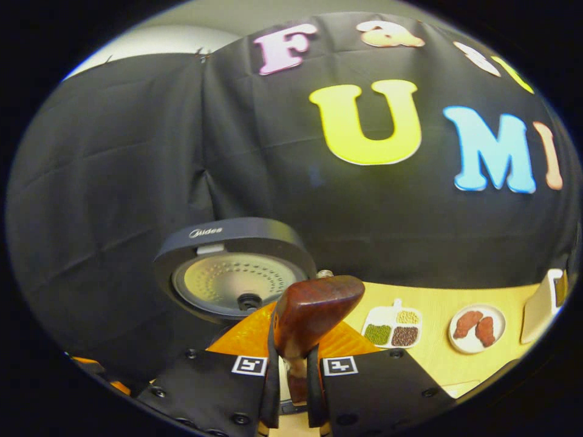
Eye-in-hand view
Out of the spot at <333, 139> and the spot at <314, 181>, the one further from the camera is the spot at <314, 181>.
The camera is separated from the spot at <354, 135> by 53.7 cm.
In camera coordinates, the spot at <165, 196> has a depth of 73.5 cm.
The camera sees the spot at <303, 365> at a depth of 7.6 cm.
